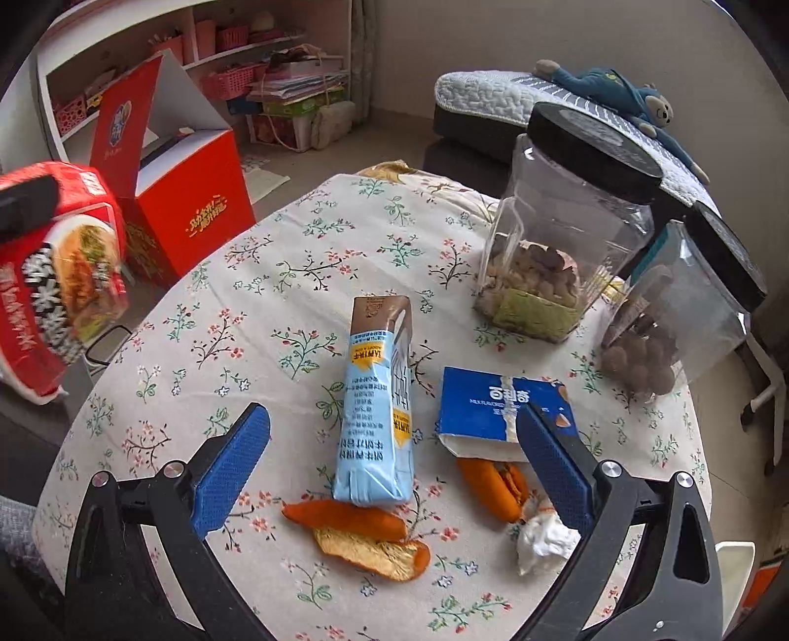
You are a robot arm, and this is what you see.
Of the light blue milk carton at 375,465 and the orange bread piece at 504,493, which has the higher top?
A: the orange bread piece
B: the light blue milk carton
B
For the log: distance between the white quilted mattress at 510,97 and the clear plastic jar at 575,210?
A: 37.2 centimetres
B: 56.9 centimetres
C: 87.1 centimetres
A
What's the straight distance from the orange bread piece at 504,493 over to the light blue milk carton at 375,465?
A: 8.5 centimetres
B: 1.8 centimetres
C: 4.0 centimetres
A
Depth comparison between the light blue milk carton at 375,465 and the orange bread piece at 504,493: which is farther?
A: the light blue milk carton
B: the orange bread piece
B
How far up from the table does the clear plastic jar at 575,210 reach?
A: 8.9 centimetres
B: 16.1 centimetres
B
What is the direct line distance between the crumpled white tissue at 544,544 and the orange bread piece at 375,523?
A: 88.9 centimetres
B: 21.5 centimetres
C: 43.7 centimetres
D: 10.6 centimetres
D
